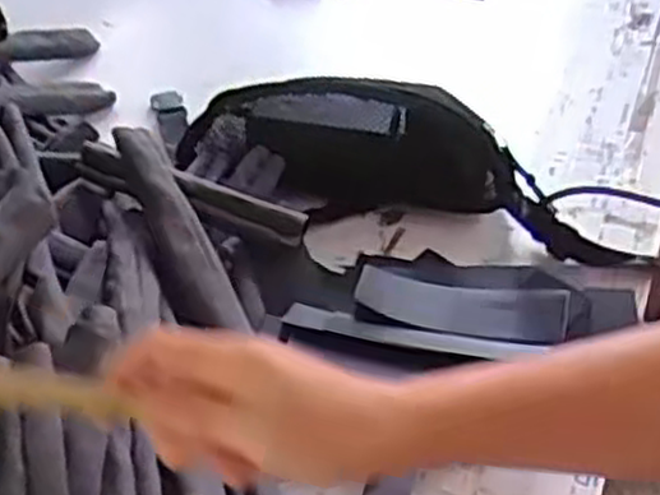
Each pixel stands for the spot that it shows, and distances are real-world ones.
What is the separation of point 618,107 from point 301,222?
421 mm

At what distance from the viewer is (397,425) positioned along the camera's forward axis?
0.41 metres

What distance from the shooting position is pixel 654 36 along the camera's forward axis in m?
1.04

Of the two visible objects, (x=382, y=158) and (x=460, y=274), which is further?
(x=382, y=158)

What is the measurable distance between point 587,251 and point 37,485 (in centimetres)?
47.6

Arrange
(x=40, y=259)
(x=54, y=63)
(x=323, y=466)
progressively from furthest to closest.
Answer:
1. (x=54, y=63)
2. (x=40, y=259)
3. (x=323, y=466)

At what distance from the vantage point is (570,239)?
752 millimetres

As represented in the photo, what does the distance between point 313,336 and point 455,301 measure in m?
0.12

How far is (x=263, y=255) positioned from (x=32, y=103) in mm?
296

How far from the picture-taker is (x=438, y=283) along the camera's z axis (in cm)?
70.7

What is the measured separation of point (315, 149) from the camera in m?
0.81

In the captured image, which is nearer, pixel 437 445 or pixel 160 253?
pixel 437 445

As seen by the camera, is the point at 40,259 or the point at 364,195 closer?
the point at 40,259

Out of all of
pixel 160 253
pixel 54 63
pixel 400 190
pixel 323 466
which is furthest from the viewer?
pixel 54 63

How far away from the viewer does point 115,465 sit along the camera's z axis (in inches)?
19.73

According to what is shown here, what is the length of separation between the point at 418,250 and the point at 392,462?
37.0 cm

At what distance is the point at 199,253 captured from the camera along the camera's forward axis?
65.2cm

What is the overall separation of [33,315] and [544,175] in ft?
1.63

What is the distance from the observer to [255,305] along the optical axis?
25.65 inches

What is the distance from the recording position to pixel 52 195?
2.267 ft

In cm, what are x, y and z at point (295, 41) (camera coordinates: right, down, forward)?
(-4.3, -25.5, 116.4)

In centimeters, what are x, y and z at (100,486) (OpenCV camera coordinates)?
(-12.1, 12.6, 48.4)

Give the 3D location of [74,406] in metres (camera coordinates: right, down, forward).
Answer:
(-0.111, 0.069, 0.401)
